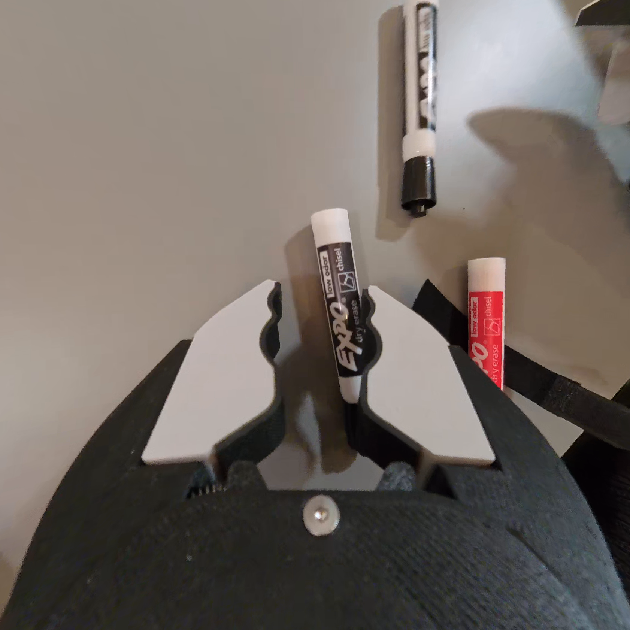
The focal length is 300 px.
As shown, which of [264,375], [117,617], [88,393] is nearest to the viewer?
[117,617]

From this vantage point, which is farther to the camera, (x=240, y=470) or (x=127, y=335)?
(x=127, y=335)

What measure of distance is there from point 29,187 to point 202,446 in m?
0.141

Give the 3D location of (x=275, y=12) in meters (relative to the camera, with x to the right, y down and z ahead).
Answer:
(-0.020, -0.153, 0.150)

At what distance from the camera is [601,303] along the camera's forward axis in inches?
7.87

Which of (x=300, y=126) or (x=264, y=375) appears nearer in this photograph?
(x=264, y=375)

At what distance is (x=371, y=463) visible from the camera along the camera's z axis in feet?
0.542

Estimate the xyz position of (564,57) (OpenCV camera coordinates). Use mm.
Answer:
(165, -170, 190)

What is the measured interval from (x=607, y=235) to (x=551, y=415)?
0.429 feet

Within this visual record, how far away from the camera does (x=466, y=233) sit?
17.7 centimetres

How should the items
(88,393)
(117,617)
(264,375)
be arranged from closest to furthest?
(117,617) < (264,375) < (88,393)

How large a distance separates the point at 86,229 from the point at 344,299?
0.118 m

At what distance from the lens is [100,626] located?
0.041 meters

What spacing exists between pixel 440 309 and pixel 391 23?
162mm

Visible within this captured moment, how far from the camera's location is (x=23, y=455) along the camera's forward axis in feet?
0.430

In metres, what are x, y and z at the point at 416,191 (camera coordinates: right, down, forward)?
(0.053, -0.064, 0.152)

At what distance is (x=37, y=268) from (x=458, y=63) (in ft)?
0.799

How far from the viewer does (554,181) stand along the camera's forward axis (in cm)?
19.0

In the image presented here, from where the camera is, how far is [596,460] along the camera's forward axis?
0.253 metres

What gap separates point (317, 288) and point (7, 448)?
14.7 cm

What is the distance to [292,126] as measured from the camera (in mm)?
153

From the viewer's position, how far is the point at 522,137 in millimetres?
184
